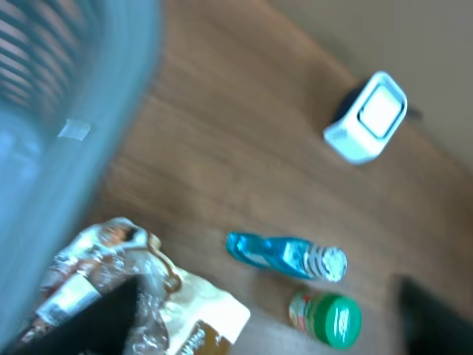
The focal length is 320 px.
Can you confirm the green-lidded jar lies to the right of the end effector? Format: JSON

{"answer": true}

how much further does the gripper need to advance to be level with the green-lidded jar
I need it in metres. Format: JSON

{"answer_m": 0.215}

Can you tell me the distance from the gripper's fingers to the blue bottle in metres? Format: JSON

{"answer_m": 0.230}

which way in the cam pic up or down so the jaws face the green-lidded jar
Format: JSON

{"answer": "down"}

